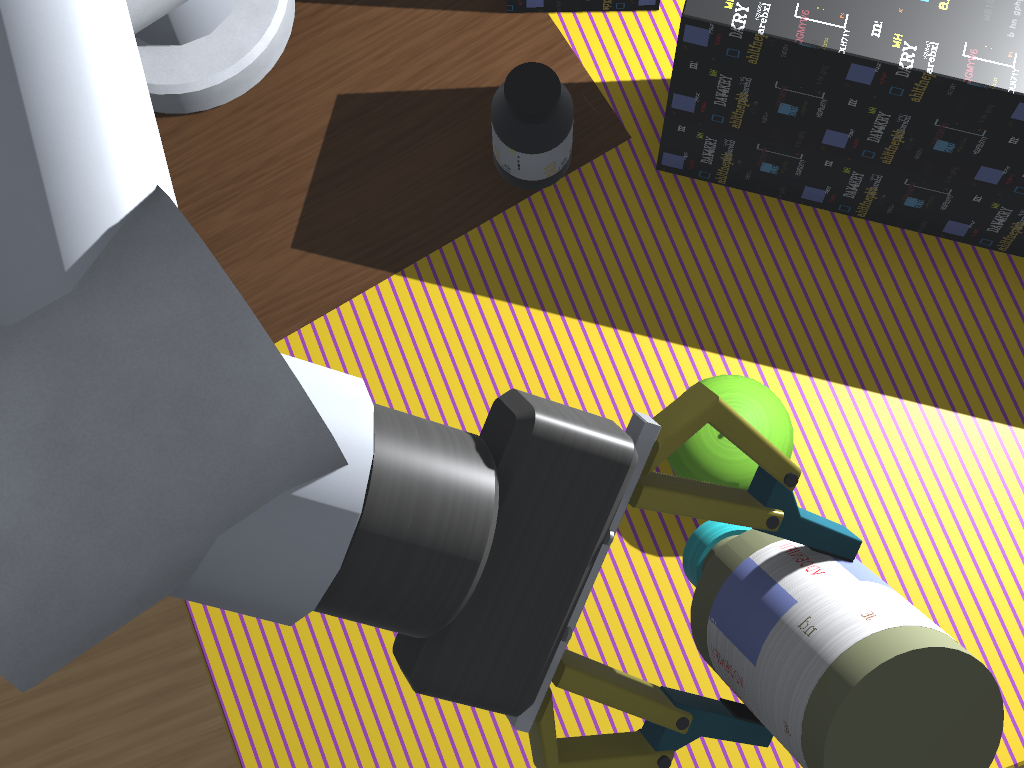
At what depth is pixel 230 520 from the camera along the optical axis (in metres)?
0.53

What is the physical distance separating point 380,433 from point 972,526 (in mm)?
565

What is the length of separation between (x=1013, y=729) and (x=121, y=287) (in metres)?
0.66

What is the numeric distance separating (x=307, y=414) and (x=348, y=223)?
1.913 feet

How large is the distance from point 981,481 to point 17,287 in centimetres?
66.6

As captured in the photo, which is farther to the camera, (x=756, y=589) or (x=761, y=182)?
(x=761, y=182)

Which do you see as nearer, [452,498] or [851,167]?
[452,498]

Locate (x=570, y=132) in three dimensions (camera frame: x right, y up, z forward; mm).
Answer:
(32, 136, 1056)

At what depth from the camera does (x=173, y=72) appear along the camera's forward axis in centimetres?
108.4

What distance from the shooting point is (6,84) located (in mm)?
523

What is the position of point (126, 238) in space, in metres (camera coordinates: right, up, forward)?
(-0.104, 0.039, 0.526)

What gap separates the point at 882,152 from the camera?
100.3cm

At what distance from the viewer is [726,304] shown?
1.08 meters

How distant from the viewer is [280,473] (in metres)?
0.53

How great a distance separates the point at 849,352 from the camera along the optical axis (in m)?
1.07

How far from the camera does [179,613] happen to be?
1.67 m
